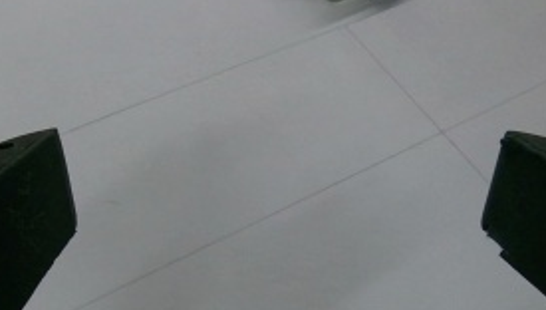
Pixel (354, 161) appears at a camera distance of 222 millimetres.
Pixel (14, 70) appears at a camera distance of 250 millimetres.
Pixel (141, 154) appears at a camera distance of 221 millimetres.
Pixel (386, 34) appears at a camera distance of 273 millimetres.
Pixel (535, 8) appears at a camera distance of 289 millimetres.
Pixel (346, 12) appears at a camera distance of 283 millimetres.
